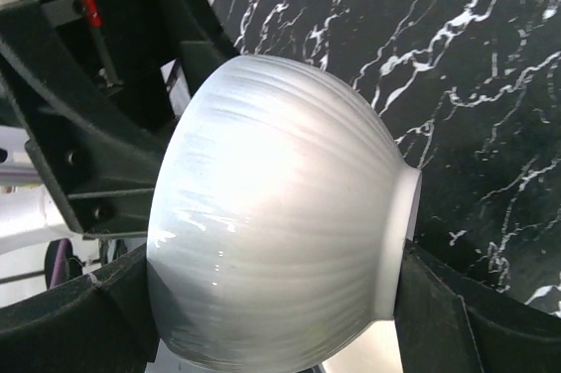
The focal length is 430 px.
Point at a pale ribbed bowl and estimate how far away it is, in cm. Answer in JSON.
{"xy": [282, 215], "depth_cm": 11.2}
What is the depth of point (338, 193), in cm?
11.7
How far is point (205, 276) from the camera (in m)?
0.113
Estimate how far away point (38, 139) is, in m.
0.168
